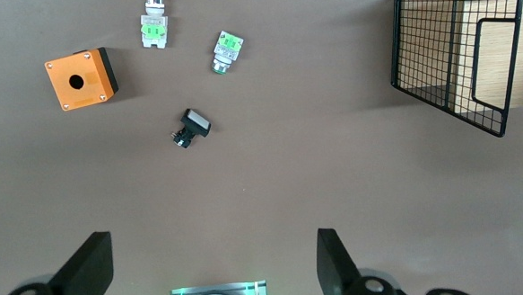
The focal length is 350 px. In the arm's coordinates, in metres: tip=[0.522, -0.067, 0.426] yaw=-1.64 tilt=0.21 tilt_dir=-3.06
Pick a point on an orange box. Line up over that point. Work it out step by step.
Orange box: pixel (83, 79)
Spot straight below the gripper: (223, 69)
Error right in the image ≈ -0.206 m
Error up in the image ≈ -0.001 m
Image right, in the arm's axes = (cos(yaw), sin(yaw)) = (cos(-1.64), sin(-1.64)) = (-0.069, -0.998)
Image up, in the arm's axes = (-sin(yaw), cos(yaw)) = (0.998, -0.069)
Move = error right × image right + error up × image up = -0.206 × (-0.069, -0.998) + (-0.001) × (0.998, -0.069) = (0.013, 0.206) m
Goal = tip + move = (0.522, -0.067) + (0.013, 0.206) = (0.535, 0.139) m
Length of the move = √(0.013² + 0.206²) = 0.206 m
Lined up already (within 0.02 m)? 0.206 ≥ 0.02, so no
